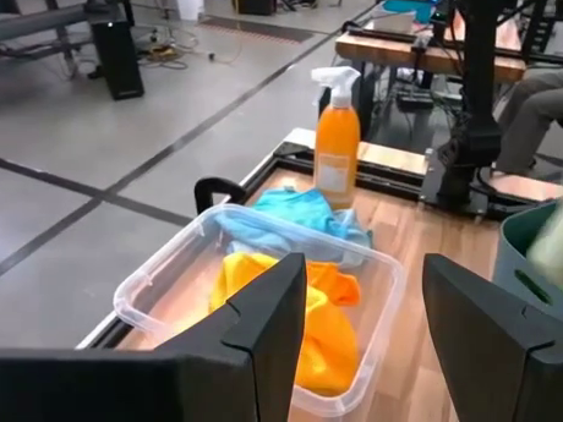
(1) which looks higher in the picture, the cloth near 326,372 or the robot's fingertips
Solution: The robot's fingertips
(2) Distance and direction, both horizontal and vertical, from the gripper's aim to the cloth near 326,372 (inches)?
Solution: 0.7 inches to the left / 9.1 inches down
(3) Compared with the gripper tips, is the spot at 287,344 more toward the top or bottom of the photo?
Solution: Bottom
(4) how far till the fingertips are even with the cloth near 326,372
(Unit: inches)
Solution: Approx. 8.3 inches
